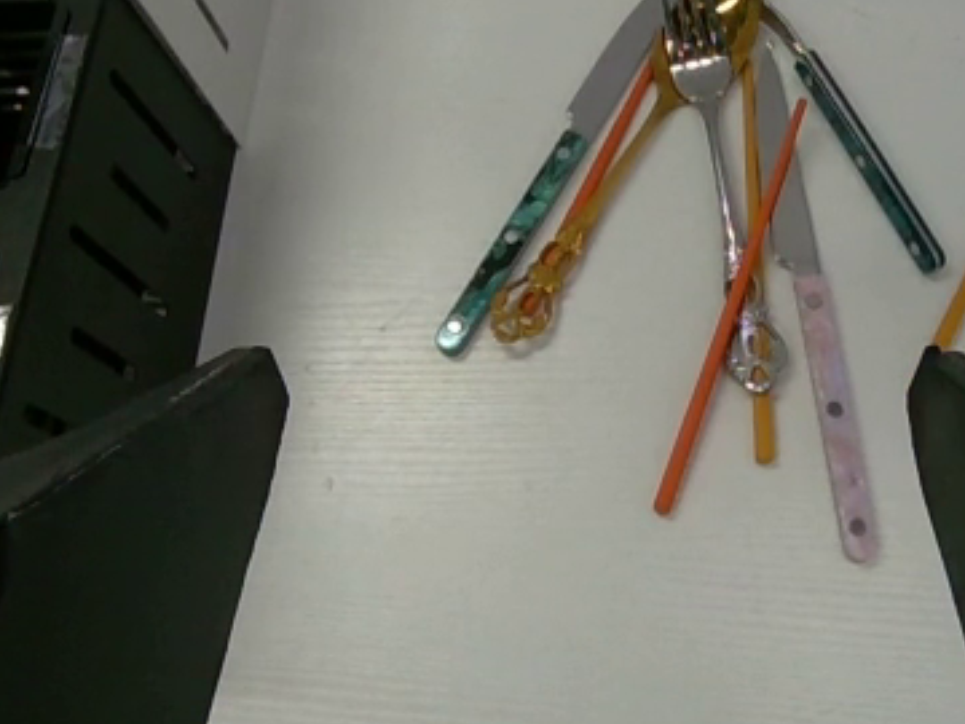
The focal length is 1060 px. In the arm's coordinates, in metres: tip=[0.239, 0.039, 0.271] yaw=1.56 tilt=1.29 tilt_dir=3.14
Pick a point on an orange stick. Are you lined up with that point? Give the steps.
Orange stick: pixel (754, 239)
Spot straight below the gripper: (635, 588)
Gap right in the image ≈ 0.053 m
Gap up in the image ≈ 0.139 m
Image right, in the arm's axes = (cos(yaw), sin(yaw)) = (cos(1.56), sin(1.56)) = (0.011, 1.000)
Image up, in the arm's axes = (-sin(yaw), cos(yaw)) = (-1.000, 0.011)
Move = gap right × image right + gap up × image up = 0.053 × (0.011, 1.000) + 0.139 × (-1.000, 0.011) = (-0.138, 0.055) m
Goal = tip + move = (0.239, 0.039) + (-0.138, 0.055) = (0.101, 0.094) m
Distance to move = √((-0.138)² + 0.055²) = 0.149 m
Lined up (within 0.02 m)? 0.149 ≥ 0.02, so no
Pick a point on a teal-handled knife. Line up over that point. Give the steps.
Teal-handled knife: pixel (612, 73)
Spot straight below the gripper: (635, 588)
Gap right in the image ≈ -0.006 m
Gap up in the image ≈ 0.227 m
Image right, in the arm's axes = (cos(yaw), sin(yaw)) = (cos(1.56), sin(1.56)) = (0.011, 1.000)
Image up, in the arm's axes = (-sin(yaw), cos(yaw)) = (-1.000, 0.011)
Move = gap right × image right + gap up × image up = -0.006 × (0.011, 1.000) + 0.227 × (-1.000, 0.011) = (-0.227, -0.004) m
Goal = tip + move = (0.239, 0.039) + (-0.227, -0.004) = (0.012, 0.035) m
Distance to move = √((-0.227)² + (-0.004)²) = 0.227 m
Lined up already (within 0.02 m)? 0.227 ≥ 0.02, so no
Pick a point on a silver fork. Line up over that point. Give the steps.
Silver fork: pixel (695, 38)
Spot straight below the gripper: (635, 588)
Gap right in the image ≈ 0.032 m
Gap up in the image ≈ 0.237 m
Image right, in the arm's axes = (cos(yaw), sin(yaw)) = (cos(1.56), sin(1.56)) = (0.011, 1.000)
Image up, in the arm's axes = (-sin(yaw), cos(yaw)) = (-1.000, 0.011)
Move = gap right × image right + gap up × image up = 0.032 × (0.011, 1.000) + 0.237 × (-1.000, 0.011) = (-0.237, 0.035) m
Goal = tip + move = (0.239, 0.039) + (-0.237, 0.035) = (0.002, 0.074) m
Distance to move = √((-0.237)² + 0.035²) = 0.240 m
Lined up already (within 0.02 m)? 0.240 ≥ 0.02, so no
